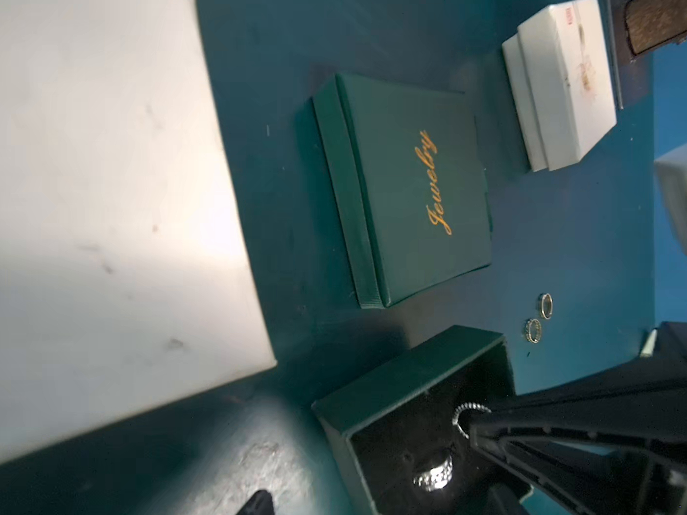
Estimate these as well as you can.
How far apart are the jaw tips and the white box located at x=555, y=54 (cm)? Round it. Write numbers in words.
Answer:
twenty-four centimetres
